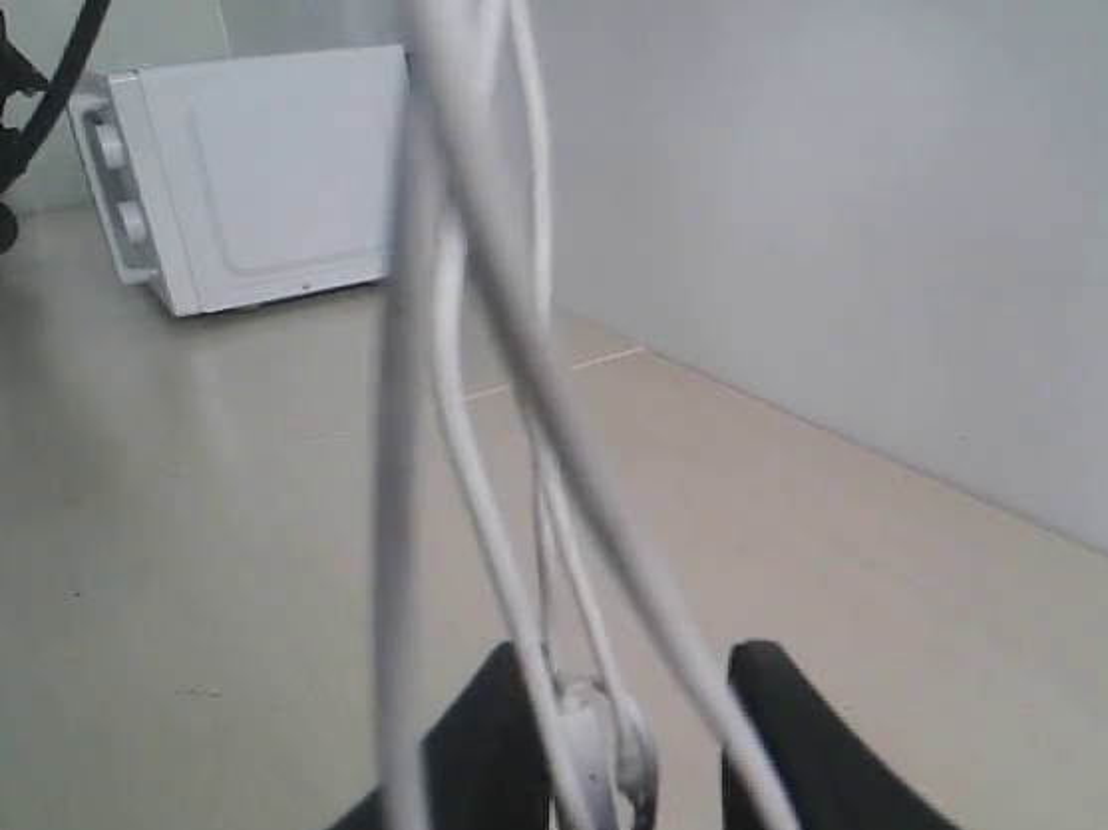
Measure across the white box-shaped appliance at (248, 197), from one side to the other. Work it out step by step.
True span ≈ 25.1 cm
Edges: (233, 58), (261, 305)
Span in pixels = √((261 - 233)² + (305 - 58)²) = 249 px
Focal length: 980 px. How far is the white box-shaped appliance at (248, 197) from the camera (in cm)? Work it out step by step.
Distance = focal length × true span / span in pixels = 980 × 25.1 / 249 = 98.8 cm
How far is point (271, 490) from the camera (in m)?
0.668
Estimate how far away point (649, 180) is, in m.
0.786
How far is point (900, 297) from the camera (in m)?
0.595
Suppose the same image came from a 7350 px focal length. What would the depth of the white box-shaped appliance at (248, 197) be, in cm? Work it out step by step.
Distance = focal length × true span / span in pixels = 7350 × 25.1 / 249 = 740.9 cm
